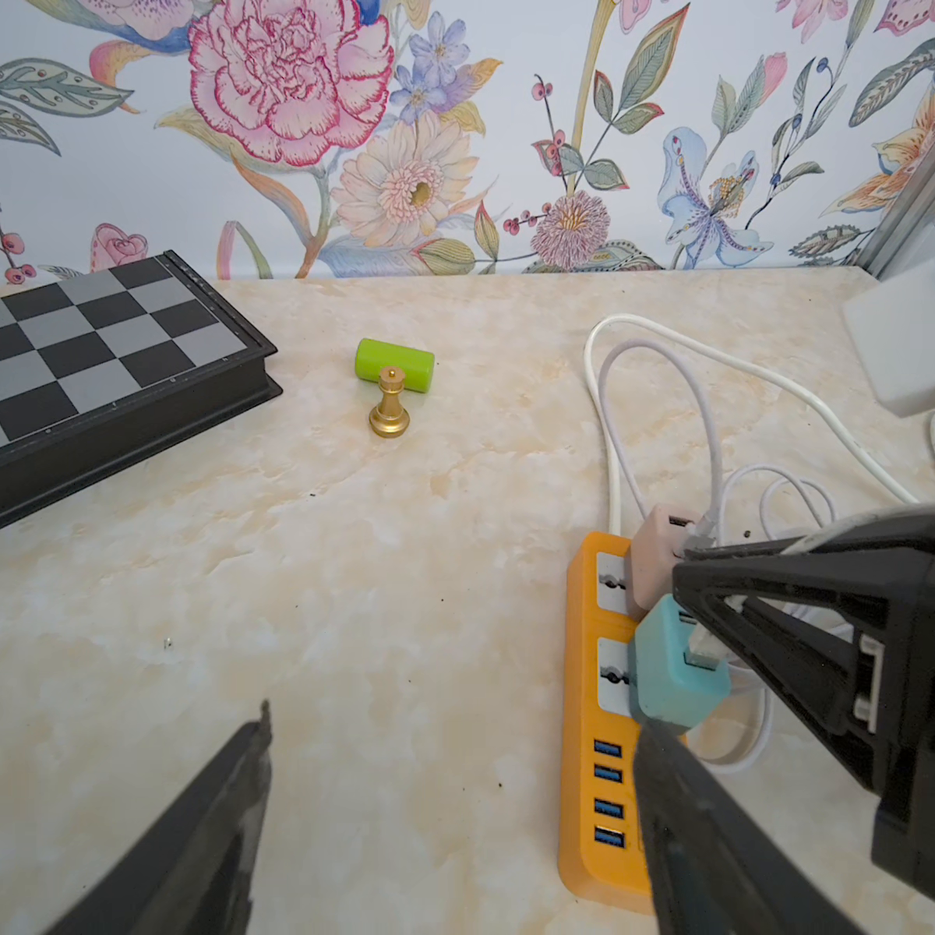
What's the offset between my fingertips and the orange power strip, per axis of my own frame?
=> 0.057m right / 0.130m down / 0.049m forward.
